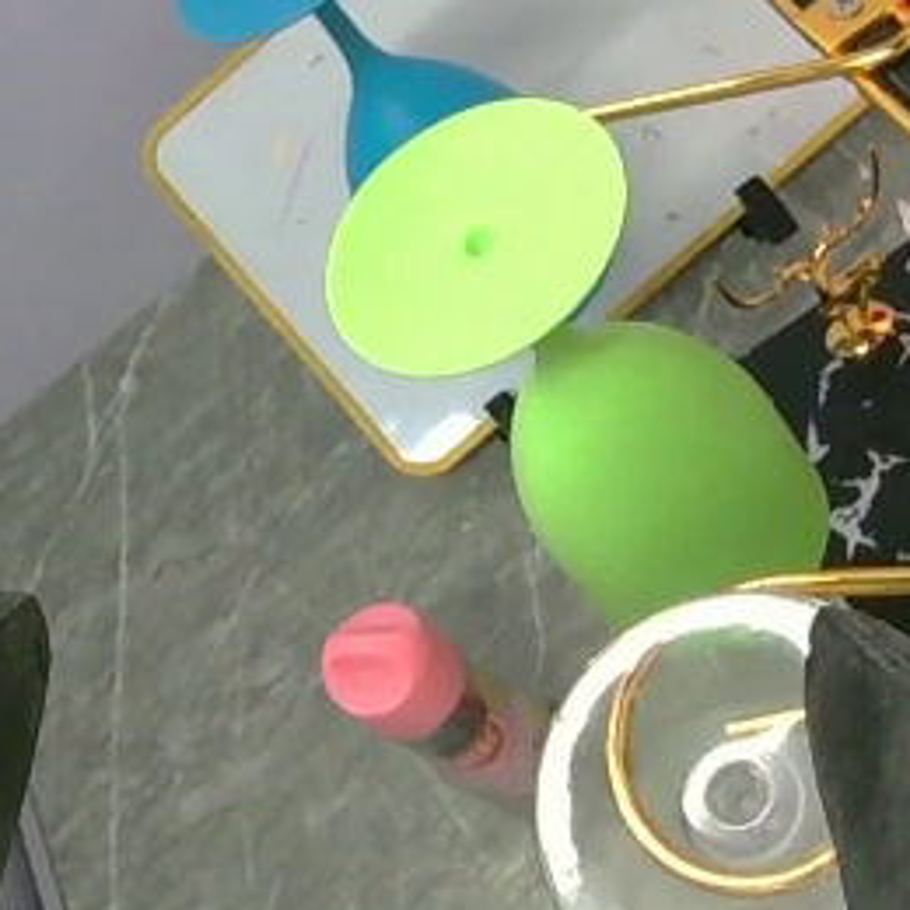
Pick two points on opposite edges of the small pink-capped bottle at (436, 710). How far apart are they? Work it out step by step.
Real size ≈ 3.5 cm
Endpoints: (413, 747), (466, 665)
Size in the image = sqrt((466 - 413)^2 + (747 - 665)^2) = 98 px
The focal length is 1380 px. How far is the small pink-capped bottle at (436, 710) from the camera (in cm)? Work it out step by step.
Depth = focal length * real size / size in the image = 1380 * 3.5 / 98 = 49.3 cm
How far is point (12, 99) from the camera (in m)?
0.691
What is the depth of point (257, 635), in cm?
66.5
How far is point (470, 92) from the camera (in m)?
0.457
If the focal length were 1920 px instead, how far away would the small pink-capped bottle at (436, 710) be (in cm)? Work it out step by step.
Depth = focal length * real size / size in the image = 1920 * 3.5 / 98 = 68.6 cm
